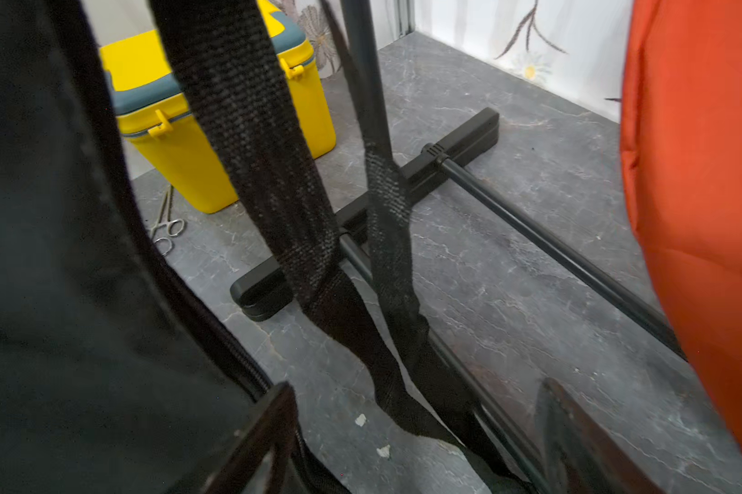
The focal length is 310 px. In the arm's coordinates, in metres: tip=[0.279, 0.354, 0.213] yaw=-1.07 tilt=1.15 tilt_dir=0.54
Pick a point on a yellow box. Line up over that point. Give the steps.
Yellow box: pixel (156, 121)
Going straight down, the gripper lands at: (427, 462)
Offset right in the image ≈ -0.257 m
Offset up in the image ≈ 0.245 m
Image right, in the arm's axes = (cos(yaw), sin(yaw)) = (cos(-1.07), sin(-1.07)) = (0.480, -0.877)
Image up, in the arm's axes = (-sin(yaw), cos(yaw)) = (0.877, 0.480)
Move = offset right × image right + offset up × image up = -0.257 × (0.480, -0.877) + 0.245 × (0.877, 0.480) = (0.092, 0.343) m
Goal = tip + move = (0.279, 0.354) + (0.092, 0.343) = (0.371, 0.697) m
Distance to move = √(0.092² + 0.343²) = 0.355 m
Lined up to begin with (within 0.02 m)? 0.355 ≥ 0.02, so no
